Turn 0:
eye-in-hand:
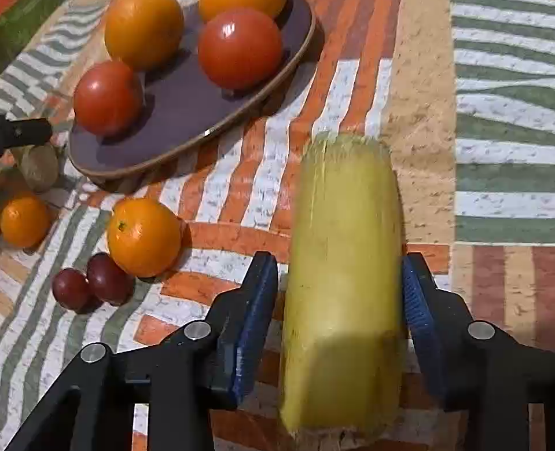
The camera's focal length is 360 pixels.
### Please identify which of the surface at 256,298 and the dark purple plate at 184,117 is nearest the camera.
surface at 256,298

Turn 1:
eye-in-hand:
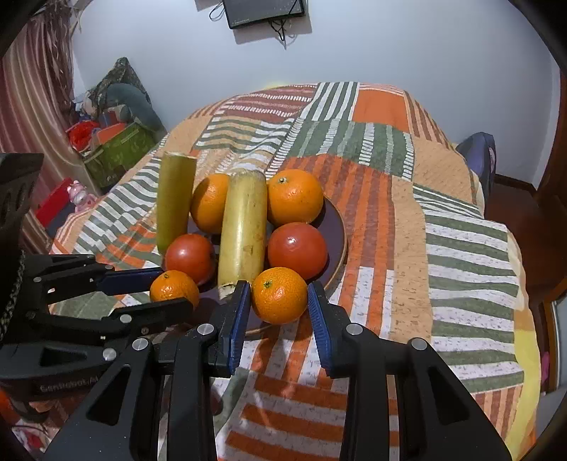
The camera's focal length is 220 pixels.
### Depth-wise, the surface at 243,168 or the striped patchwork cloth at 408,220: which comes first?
striped patchwork cloth at 408,220

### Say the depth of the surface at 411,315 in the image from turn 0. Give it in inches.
3.7

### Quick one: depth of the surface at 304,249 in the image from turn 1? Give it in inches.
6.2

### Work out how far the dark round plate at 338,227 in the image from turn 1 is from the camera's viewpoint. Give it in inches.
7.6

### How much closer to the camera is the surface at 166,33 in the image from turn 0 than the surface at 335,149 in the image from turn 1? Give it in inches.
2.8

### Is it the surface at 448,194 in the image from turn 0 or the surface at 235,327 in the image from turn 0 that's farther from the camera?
surface at 448,194 in the image from turn 0

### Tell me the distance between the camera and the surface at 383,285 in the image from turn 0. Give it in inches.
3.9

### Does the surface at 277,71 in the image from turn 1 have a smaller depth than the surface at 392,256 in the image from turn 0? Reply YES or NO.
NO.

